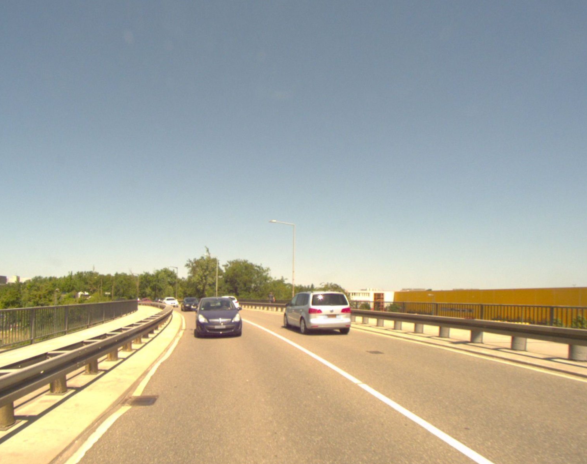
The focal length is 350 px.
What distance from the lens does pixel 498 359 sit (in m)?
8.78

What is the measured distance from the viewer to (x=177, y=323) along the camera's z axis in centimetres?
1846

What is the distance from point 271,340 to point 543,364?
728cm

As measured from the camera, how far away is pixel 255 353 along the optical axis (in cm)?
960

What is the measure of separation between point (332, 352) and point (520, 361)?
13.6 feet

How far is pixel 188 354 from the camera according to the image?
30.4 feet

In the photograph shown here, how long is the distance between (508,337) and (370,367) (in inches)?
131

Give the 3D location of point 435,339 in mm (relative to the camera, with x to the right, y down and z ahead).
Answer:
(4701, 3629, 12570)

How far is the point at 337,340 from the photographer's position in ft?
40.7

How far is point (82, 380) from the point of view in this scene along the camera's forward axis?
5.36 meters

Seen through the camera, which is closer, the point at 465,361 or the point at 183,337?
the point at 465,361

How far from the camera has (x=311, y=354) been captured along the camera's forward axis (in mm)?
9472

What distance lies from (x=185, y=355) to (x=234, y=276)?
53664mm

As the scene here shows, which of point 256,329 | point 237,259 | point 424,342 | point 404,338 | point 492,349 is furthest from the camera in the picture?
point 237,259

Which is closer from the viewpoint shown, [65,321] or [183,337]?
[65,321]

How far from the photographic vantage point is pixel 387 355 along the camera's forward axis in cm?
954

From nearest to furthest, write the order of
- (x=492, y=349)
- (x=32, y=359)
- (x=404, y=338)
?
(x=32, y=359)
(x=492, y=349)
(x=404, y=338)

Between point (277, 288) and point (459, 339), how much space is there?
173 feet

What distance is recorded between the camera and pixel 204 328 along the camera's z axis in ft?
38.5

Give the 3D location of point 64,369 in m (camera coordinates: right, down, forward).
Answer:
(-2.94, 1.72, 3.93)

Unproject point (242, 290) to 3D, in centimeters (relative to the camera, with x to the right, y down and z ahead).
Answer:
(-912, 1009, 6128)

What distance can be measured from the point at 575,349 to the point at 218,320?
904 centimetres
